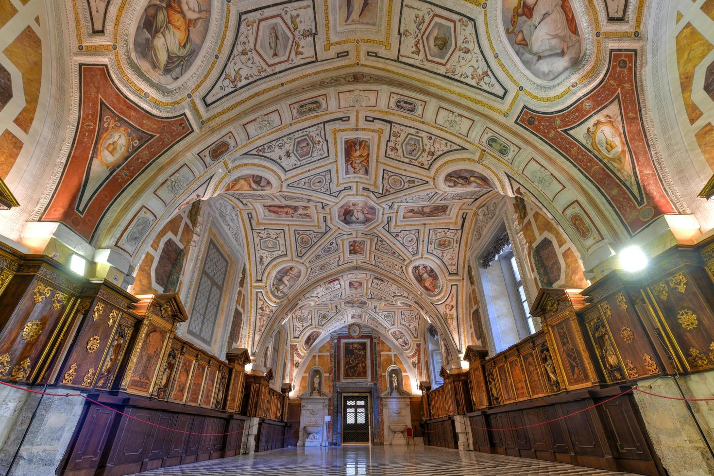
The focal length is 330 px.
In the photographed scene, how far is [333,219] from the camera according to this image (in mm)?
13781

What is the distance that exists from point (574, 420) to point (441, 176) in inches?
266

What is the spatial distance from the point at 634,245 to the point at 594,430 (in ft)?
11.2

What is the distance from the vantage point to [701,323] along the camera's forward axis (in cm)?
449

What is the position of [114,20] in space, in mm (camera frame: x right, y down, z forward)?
(-4006, -3597, 5520)

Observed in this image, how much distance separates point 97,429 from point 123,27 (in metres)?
6.66

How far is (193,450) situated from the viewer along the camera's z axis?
344 inches

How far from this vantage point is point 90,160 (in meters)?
6.01

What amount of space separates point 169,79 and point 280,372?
17999mm

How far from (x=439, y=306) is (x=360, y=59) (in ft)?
38.8

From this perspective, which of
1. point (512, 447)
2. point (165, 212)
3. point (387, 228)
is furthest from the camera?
point (387, 228)

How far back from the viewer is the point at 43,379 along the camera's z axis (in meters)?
4.74

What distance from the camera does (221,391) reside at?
36.2 feet

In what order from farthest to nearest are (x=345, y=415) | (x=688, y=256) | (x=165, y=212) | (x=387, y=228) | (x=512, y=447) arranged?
(x=345, y=415), (x=387, y=228), (x=512, y=447), (x=165, y=212), (x=688, y=256)

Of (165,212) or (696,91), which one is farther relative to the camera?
(165,212)

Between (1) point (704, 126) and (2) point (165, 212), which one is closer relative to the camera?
(1) point (704, 126)

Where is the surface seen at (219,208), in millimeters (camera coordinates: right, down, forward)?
(-4950, -1056, 11992)

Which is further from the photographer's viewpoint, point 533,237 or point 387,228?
point 387,228

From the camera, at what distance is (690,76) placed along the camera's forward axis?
5.04 m

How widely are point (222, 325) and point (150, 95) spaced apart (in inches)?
321

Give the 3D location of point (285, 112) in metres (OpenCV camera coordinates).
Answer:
(-1.83, -3.23, 8.58)

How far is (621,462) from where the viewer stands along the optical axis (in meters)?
5.56

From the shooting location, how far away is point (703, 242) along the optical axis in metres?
4.63
